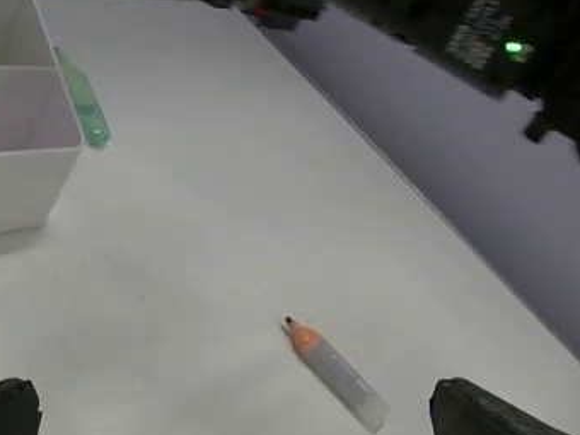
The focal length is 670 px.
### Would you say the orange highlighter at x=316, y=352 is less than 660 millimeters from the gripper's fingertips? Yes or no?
yes

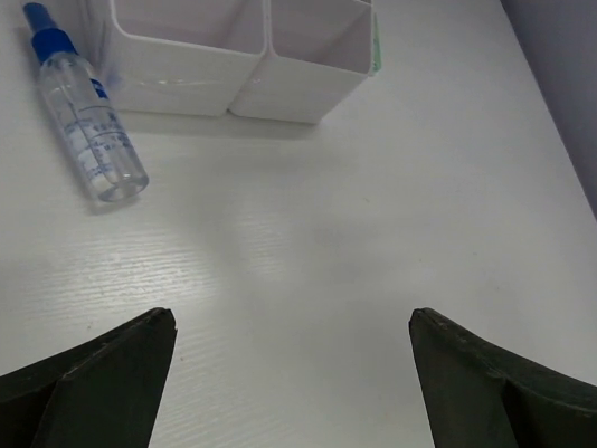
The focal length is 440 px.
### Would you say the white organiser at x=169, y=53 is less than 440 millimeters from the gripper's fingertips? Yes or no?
yes

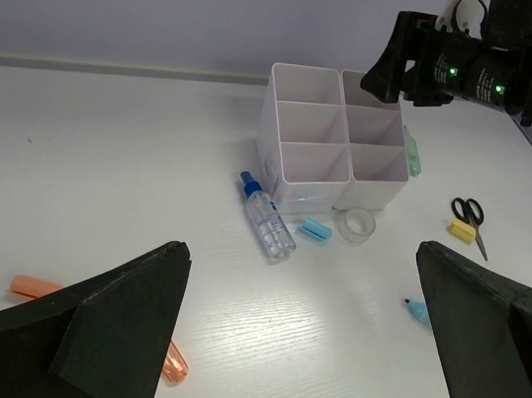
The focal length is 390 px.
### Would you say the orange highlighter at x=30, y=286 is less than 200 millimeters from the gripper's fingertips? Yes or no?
no

